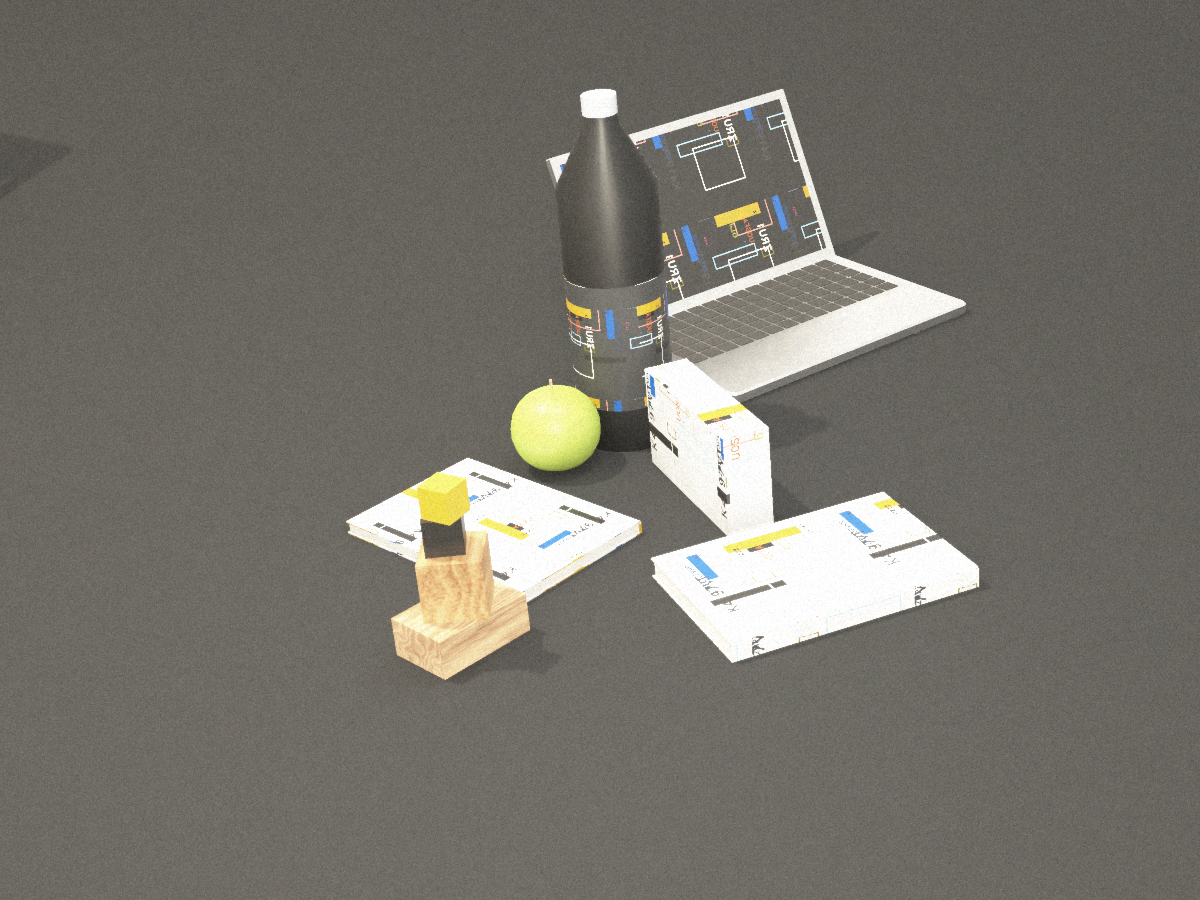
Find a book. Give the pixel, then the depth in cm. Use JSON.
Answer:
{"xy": [516, 523], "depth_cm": 154.5}

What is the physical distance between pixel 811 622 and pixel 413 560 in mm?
345

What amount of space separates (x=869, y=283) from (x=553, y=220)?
1.500 feet

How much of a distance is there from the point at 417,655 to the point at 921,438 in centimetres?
51.5

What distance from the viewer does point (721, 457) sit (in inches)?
58.51

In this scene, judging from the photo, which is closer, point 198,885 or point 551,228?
point 198,885

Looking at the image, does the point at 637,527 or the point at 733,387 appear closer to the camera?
the point at 637,527

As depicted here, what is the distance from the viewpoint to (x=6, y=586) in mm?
1549

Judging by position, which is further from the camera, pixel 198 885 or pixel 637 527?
pixel 637 527

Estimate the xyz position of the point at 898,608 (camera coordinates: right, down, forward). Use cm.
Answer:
(22.0, 11.7, 139.3)

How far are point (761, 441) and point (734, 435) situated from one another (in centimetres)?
2.5

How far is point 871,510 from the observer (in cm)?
150.0

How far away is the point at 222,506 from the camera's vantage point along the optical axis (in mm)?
1644

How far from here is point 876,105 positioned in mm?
2536

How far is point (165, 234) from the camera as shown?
7.601 ft

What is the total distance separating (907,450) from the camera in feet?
5.329

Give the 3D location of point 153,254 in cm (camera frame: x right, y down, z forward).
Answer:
(-53.2, -23.3, 225.4)

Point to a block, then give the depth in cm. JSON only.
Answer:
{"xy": [443, 498], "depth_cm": 133.3}

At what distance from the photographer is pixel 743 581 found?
1.419 meters
